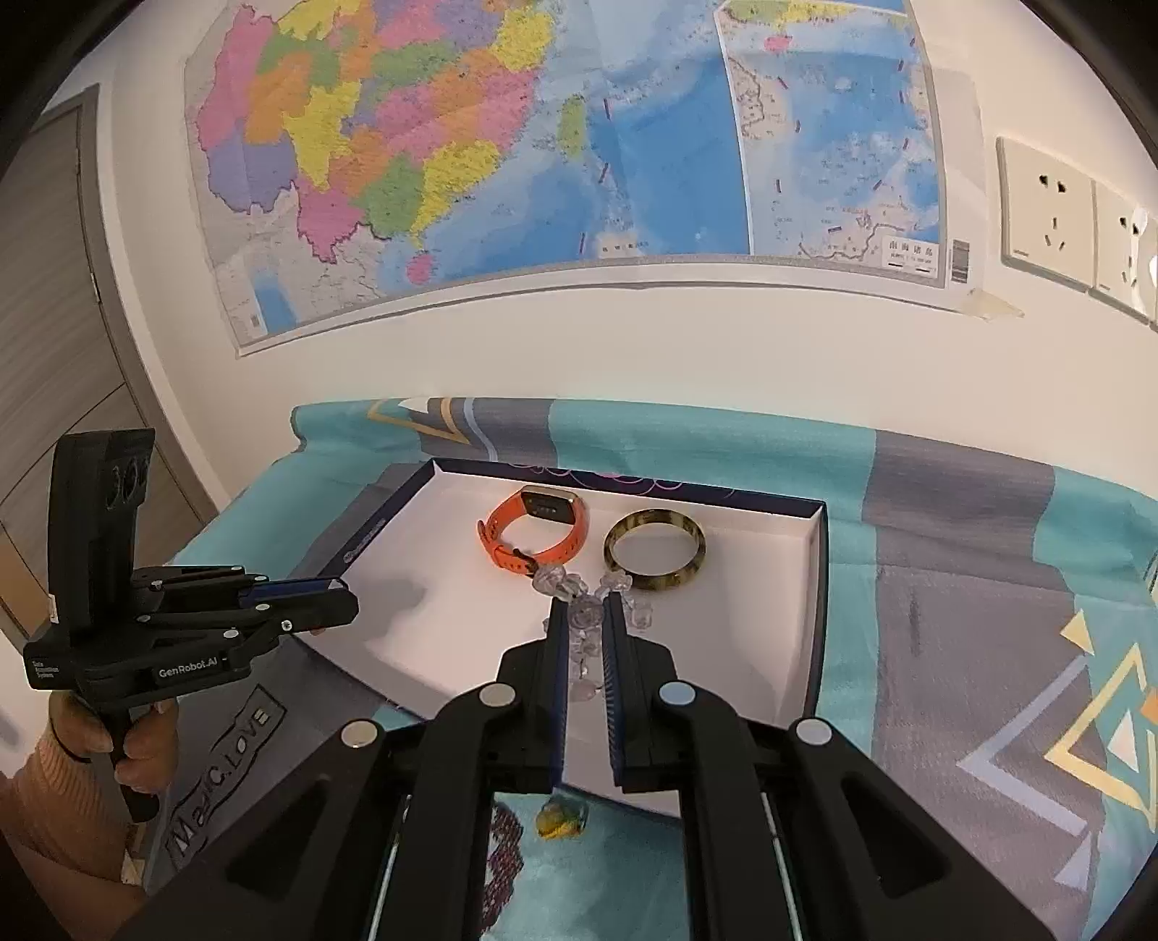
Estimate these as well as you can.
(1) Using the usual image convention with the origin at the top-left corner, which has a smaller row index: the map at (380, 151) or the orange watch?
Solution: the map
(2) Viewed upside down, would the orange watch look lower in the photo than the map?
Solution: no
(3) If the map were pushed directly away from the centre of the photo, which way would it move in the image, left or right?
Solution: left
